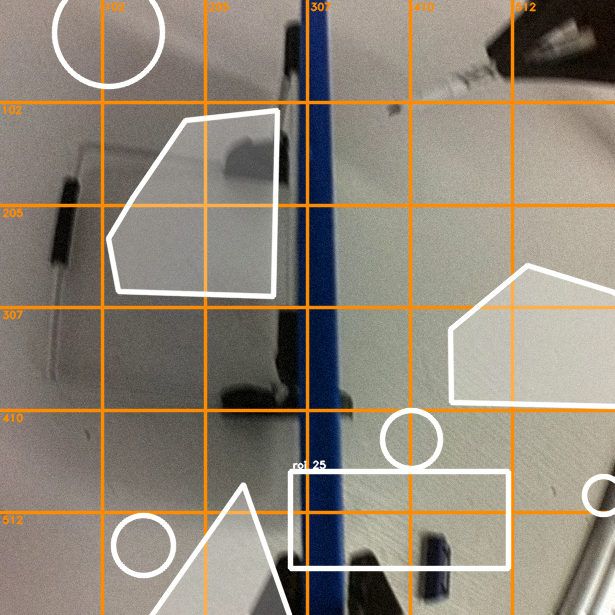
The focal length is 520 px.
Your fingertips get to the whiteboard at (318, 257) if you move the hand 0.1 inches left, 2.3 inches up and 0.6 inches forward.
